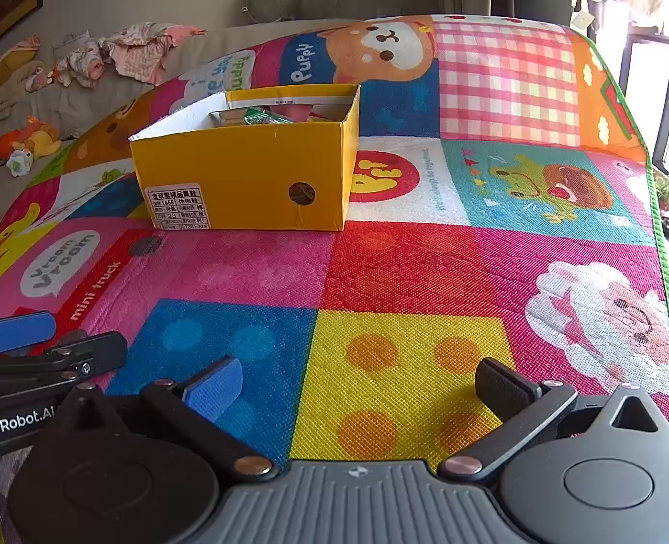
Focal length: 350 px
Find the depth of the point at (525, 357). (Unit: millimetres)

156

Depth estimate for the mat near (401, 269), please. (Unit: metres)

0.215

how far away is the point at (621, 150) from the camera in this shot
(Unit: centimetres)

34.5

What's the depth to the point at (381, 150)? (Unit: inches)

15.0

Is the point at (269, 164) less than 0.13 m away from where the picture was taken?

No

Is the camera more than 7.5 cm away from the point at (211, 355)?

Yes

